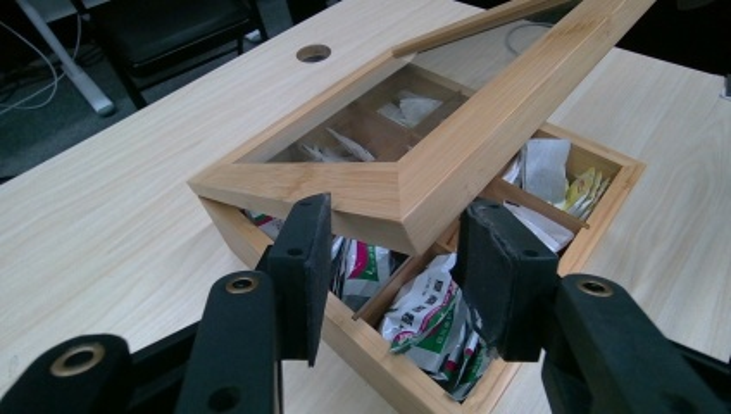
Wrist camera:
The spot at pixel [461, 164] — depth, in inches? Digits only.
3.9

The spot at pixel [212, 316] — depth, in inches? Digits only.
2.4

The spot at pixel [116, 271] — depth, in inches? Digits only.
12.6

